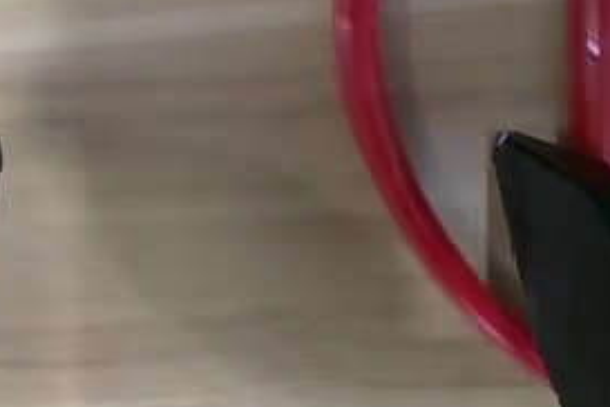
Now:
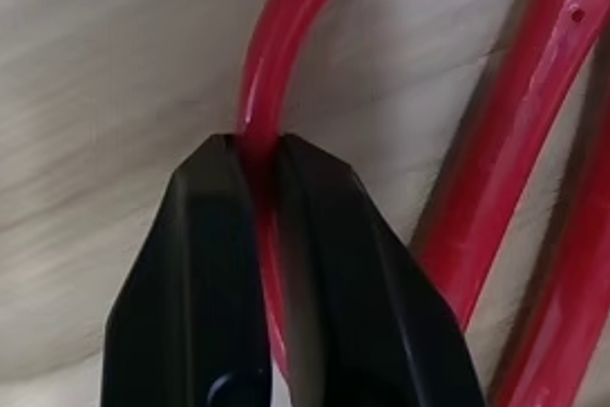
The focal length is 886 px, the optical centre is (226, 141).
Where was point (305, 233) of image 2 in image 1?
on the gripper
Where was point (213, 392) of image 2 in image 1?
on the gripper
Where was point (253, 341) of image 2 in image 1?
on the gripper
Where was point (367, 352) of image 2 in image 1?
on the gripper
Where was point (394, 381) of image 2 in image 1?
on the gripper
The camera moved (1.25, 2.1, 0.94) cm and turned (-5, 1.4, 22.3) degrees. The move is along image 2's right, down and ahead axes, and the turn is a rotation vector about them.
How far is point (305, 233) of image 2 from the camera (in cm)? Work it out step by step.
Same point in image 1: it moves with the camera, so can't triangulate
Depth by eye: about 10.7 cm
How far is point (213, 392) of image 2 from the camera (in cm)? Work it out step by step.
Same point in image 1: it moves with the camera, so can't triangulate
Depth by eye: about 8.3 cm
